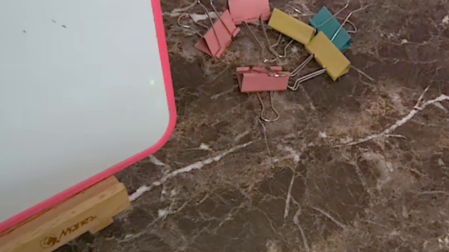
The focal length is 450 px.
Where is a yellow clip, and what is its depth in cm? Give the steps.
Location: (321, 48)
Endpoints: (312, 37), (344, 74)
Apparent size = √((344 - 312)² + (74 - 37)²) = 49 px
Real size ≈ 5.2 cm
Distance from the camera = focal length · real size / apparent size = 450 · 5.2 / 49 = 47.8 cm
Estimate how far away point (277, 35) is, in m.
0.507
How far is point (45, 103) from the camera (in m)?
0.262
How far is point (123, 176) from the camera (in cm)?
37.4
